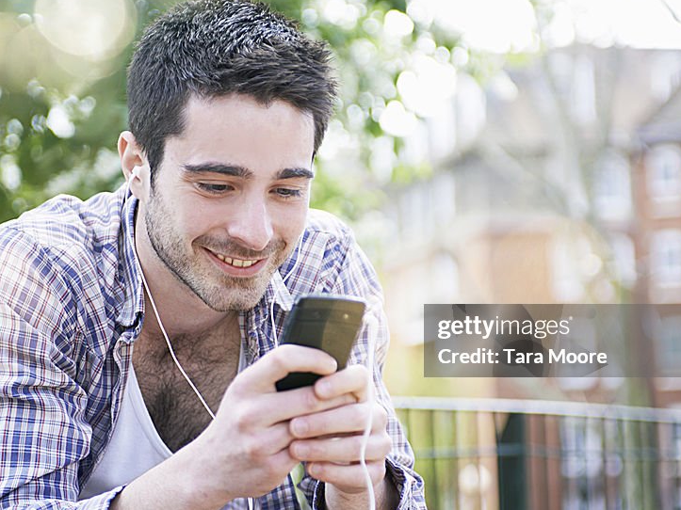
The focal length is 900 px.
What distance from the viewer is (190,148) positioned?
6.20ft

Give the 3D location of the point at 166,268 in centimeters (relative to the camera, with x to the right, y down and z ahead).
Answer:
(-41, 3, 211)

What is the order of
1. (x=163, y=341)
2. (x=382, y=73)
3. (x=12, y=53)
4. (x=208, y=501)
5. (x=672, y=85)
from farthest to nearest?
(x=672, y=85) → (x=382, y=73) → (x=12, y=53) → (x=163, y=341) → (x=208, y=501)

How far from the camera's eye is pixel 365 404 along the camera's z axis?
5.02 ft

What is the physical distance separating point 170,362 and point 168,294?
0.66 feet

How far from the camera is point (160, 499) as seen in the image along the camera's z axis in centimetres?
159

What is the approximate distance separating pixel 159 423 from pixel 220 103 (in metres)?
0.82

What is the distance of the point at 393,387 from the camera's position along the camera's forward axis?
26.0 meters

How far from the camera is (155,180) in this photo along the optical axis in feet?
6.62

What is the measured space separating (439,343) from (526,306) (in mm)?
9781

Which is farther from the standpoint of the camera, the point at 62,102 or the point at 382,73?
the point at 382,73

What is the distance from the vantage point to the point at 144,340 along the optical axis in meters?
2.25

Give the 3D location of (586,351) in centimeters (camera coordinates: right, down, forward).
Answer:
(620, 243, 2297)

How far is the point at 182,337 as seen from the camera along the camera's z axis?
2290mm

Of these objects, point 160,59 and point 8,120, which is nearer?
point 160,59

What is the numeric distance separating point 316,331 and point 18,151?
2.81m

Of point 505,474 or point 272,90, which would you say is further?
point 505,474

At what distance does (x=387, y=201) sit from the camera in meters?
7.55

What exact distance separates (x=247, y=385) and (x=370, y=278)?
0.98 metres

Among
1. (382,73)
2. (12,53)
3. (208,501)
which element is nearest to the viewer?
(208,501)

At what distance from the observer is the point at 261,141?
1.86 metres

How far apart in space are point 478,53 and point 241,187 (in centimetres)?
473

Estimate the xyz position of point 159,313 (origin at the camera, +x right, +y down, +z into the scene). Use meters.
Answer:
(-0.45, 0.14, 2.22)
